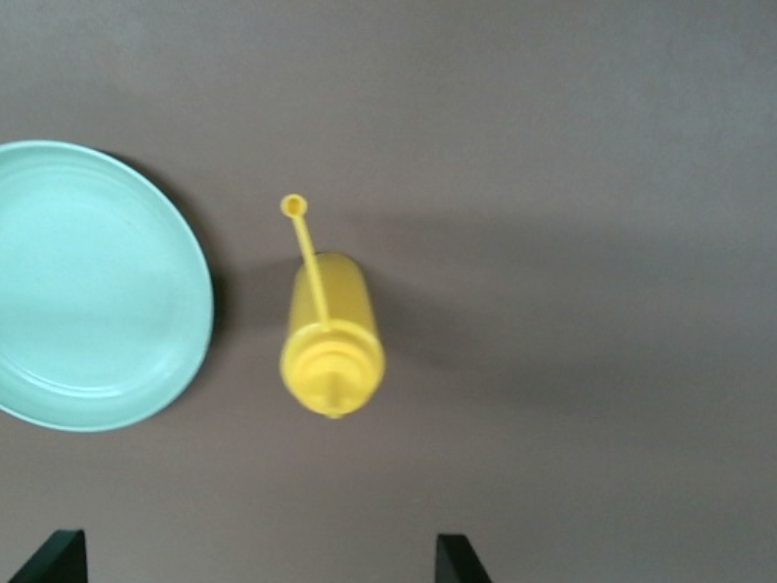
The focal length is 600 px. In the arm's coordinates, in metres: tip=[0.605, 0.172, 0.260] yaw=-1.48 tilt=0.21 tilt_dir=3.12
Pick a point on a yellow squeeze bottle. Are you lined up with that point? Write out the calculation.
Yellow squeeze bottle: pixel (331, 365)
Where the gripper would land: (286, 377)
Gap right in the picture ≈ 0.021 m
Gap up in the picture ≈ 0.008 m
Picture right, in the arm's axes = (cos(yaw), sin(yaw)) = (cos(-1.48), sin(-1.48)) = (0.091, -0.996)
Picture up, in the arm's axes = (-sin(yaw), cos(yaw)) = (0.996, 0.091)
Move = gap right × picture right + gap up × picture up = 0.021 × (0.091, -0.996) + 0.008 × (0.996, 0.091) = (0.010, -0.020) m
Goal = tip + move = (0.605, 0.172) + (0.010, -0.020) = (0.615, 0.152) m
Distance to move = √(0.010² + (-0.020)²) = 0.022 m
Lined up (within 0.02 m)? 0.022 ≥ 0.02, so no
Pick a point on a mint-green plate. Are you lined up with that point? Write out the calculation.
Mint-green plate: pixel (62, 280)
Where the gripper would land: (286, 377)
Gap right in the picture ≈ -0.159 m
Gap up in the picture ≈ 0.014 m
Picture right, in the arm's axes = (cos(yaw), sin(yaw)) = (cos(-1.48), sin(-1.48)) = (0.091, -0.996)
Picture up, in the arm's axes = (-sin(yaw), cos(yaw)) = (0.996, 0.091)
Move = gap right × picture right + gap up × picture up = -0.159 × (0.091, -0.996) + 0.014 × (0.996, 0.091) = (-0.001, 0.160) m
Goal = tip + move = (0.605, 0.172) + (-0.001, 0.160) = (0.604, 0.332) m
Distance to move = √((-0.001)² + 0.160²) = 0.160 m
Lined up (within 0.02 m)? 0.160 ≥ 0.02, so no
